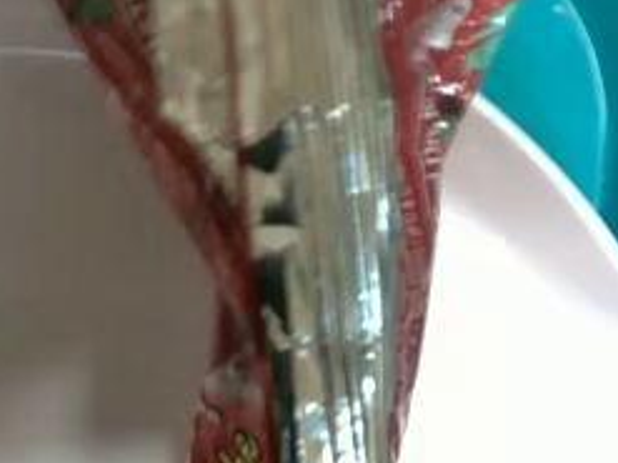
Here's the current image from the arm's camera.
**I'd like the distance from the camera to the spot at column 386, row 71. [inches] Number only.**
3.0

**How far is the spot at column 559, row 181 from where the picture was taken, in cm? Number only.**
9.9

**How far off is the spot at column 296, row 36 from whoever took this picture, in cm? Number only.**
7.2

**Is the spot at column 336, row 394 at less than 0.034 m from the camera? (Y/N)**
N

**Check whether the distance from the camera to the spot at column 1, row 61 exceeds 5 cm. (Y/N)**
Y

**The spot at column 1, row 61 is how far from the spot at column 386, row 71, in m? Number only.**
0.046

